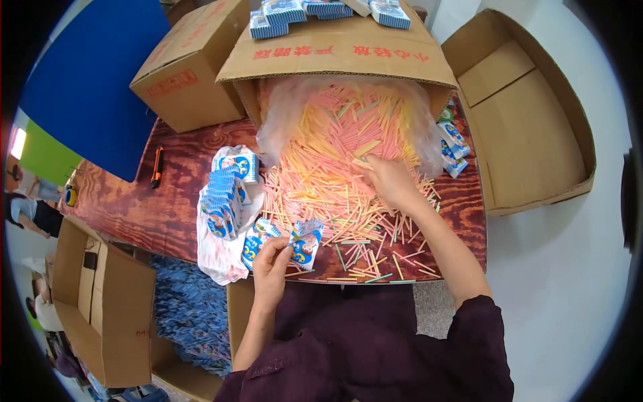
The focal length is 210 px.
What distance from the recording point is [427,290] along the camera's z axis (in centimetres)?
95.6

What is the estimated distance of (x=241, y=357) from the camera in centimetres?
29.8

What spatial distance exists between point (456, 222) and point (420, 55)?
382 millimetres

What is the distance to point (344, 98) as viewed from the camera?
42.7cm

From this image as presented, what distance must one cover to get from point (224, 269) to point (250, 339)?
0.590 ft

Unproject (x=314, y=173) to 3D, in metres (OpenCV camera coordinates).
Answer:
(-0.015, -0.056, 0.438)

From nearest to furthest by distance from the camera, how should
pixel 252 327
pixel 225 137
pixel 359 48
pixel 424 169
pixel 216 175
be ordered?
pixel 359 48, pixel 252 327, pixel 216 175, pixel 424 169, pixel 225 137

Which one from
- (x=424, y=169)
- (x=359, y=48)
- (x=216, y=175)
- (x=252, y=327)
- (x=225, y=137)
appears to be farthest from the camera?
(x=225, y=137)

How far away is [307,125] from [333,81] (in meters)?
0.118

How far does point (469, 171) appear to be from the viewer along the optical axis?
0.467 meters

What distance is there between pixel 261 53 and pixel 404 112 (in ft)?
1.055

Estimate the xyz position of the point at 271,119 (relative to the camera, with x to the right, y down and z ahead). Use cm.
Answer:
(-9.7, -15.4, 37.0)

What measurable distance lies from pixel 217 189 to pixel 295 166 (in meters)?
0.176

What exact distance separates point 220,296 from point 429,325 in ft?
3.481

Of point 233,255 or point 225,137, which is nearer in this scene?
point 233,255

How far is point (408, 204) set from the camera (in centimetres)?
31.1

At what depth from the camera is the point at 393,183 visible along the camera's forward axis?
0.325m

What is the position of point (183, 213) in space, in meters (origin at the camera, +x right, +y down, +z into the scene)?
(-0.379, 0.038, 0.474)

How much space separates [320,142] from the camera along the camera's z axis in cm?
43.2

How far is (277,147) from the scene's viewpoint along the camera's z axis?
16.83 inches

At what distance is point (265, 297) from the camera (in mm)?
312

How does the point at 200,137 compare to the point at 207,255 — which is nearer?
the point at 207,255

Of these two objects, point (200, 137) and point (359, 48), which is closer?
point (359, 48)
